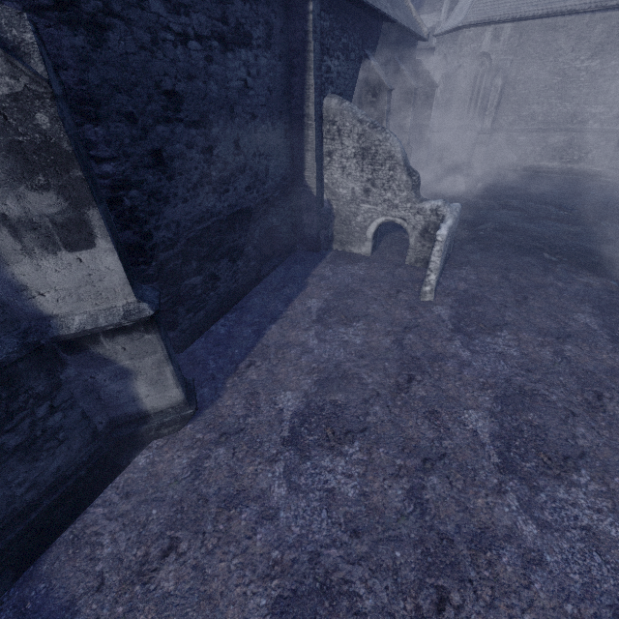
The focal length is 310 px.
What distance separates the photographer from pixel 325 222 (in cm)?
1067

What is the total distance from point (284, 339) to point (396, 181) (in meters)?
5.74

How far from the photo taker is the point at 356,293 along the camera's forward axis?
349 inches

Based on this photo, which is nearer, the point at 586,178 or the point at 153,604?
the point at 153,604

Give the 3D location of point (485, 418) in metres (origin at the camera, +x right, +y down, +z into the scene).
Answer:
(3.06, 1.89, 5.39)

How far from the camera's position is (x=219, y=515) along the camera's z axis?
14.1ft

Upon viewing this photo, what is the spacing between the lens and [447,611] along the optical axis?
3.42 meters

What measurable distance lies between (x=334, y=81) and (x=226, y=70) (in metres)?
4.33

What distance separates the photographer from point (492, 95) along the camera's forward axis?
1828 cm

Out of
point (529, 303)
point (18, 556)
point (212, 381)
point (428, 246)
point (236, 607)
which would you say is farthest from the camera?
point (428, 246)

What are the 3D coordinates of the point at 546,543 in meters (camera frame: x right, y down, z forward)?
(2.99, 2.94, 3.89)

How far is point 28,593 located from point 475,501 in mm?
5733

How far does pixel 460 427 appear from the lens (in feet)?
17.3

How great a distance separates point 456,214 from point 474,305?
9.17 ft

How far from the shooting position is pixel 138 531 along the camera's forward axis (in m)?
4.17

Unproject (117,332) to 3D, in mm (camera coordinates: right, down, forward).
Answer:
(-2600, 308, 4191)

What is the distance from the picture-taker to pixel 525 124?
62.1ft

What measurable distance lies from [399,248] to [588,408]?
725 centimetres

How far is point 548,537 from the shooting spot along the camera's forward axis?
3.94 meters

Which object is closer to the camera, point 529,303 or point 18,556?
point 18,556

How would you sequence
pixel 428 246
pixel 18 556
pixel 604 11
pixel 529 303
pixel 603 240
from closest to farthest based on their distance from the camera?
pixel 18 556 → pixel 529 303 → pixel 428 246 → pixel 603 240 → pixel 604 11

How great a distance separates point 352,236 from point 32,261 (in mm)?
8868
